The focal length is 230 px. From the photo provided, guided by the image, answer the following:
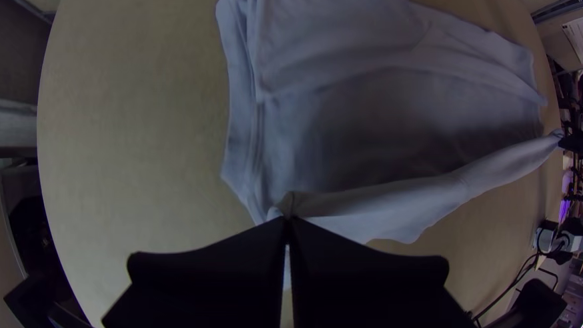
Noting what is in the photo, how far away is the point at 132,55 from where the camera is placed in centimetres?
18.1

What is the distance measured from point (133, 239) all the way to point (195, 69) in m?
0.182

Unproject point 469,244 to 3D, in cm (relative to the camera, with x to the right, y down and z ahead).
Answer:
(25.5, 11.6, 24.2)

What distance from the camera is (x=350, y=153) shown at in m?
0.200

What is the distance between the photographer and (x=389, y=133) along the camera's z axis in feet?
0.668

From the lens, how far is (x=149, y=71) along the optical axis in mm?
185

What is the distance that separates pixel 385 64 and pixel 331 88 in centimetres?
6.6

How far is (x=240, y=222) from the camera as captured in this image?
20.0 centimetres

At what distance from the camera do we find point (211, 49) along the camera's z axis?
0.193 m

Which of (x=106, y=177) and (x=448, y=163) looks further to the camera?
(x=448, y=163)

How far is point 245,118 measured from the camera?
191 mm

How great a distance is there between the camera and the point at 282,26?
184 mm

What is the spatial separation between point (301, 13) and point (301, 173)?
153mm

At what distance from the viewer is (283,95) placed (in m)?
0.188

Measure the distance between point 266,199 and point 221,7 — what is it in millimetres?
199

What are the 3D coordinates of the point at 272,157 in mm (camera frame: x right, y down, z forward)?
(-16, -6, 191)

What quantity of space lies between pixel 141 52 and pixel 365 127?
24.0cm

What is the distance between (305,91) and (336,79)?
3.1 centimetres

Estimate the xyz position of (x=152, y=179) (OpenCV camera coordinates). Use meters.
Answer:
(-0.130, 0.015, 0.189)
